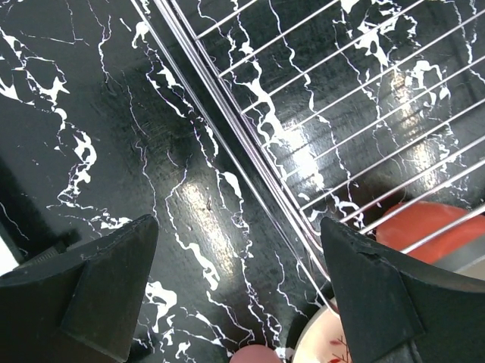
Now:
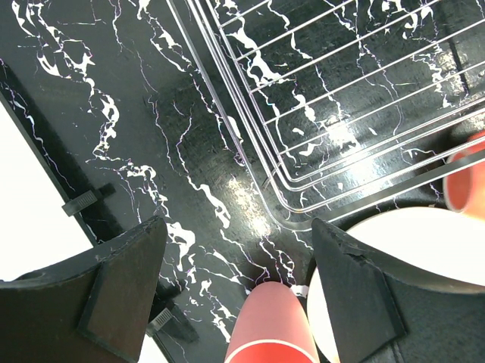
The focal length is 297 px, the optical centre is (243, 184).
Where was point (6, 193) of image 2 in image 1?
out of view
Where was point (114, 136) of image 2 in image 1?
[87, 181]
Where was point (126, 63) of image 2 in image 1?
[112, 97]
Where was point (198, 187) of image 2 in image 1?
[186, 246]
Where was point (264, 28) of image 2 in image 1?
[282, 83]
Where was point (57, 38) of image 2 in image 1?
[18, 53]
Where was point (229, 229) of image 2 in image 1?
[216, 291]
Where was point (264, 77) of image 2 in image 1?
[275, 136]
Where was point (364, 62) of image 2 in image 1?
[380, 135]
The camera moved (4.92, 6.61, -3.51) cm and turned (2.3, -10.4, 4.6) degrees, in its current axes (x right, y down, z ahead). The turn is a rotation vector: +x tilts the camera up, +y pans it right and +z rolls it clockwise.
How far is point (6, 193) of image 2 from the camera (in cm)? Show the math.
Match in image 1: out of view, so can't triangulate
Depth by eye: about 27.9 cm
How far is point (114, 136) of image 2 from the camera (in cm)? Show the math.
Match in image 1: (87, 181)
Lens distortion: small
Without the rotation = (87, 181) rotated by (-2.3, 10.4, -4.6) degrees = (151, 202)
Disparity in y = 202 - 136 = 66 px
Pixels from centre = 202 - 184 = 18 px
Depth = (focal length * move down - pixels from centre * move ahead) / disparity = (297 * 6.61 - 18 * (-3.51)) / 66 = (1963.17 - (-63.18)) / 66 = 2026.35 / 66 = 30.7 cm
